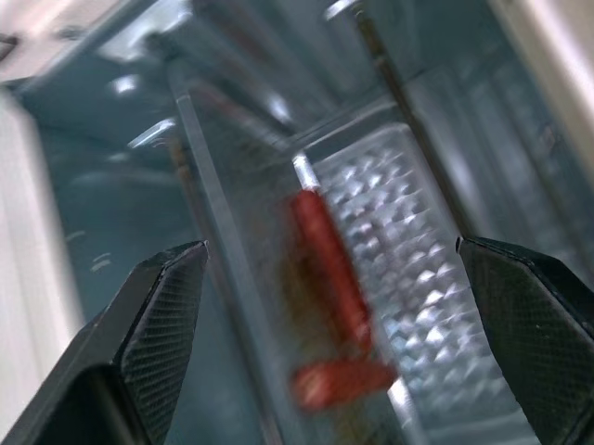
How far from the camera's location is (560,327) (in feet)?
0.204

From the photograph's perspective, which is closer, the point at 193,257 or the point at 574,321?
the point at 574,321

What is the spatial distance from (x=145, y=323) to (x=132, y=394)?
11 mm

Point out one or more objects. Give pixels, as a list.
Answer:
- reddish sausage (325, 251)
- sausage tray (408, 241)

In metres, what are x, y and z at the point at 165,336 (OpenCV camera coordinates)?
(-0.024, 0.022, 0.069)

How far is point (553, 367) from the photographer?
0.210 feet

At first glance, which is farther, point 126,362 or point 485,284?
point 485,284

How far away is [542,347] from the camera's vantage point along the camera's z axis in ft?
0.219

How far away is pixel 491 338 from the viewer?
8.4 cm

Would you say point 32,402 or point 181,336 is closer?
point 32,402

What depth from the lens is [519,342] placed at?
0.241 feet

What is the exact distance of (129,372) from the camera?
0.058 meters

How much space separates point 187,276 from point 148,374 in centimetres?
2.4

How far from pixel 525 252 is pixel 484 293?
0.051 ft

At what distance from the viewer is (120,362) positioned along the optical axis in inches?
2.22

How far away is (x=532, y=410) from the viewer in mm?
69

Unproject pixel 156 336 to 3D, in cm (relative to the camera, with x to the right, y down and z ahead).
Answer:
(-2.4, 2.0, 6.5)

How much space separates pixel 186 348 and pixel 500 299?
0.229ft
